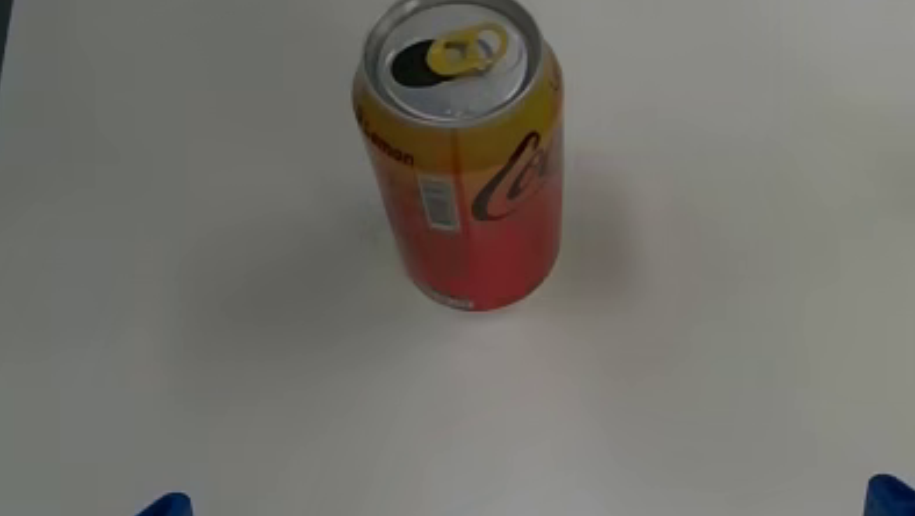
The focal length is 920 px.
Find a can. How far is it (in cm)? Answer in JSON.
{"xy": [463, 149], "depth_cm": 26.9}
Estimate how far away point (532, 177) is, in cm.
29.3
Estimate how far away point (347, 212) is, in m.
0.39
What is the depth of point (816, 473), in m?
0.34
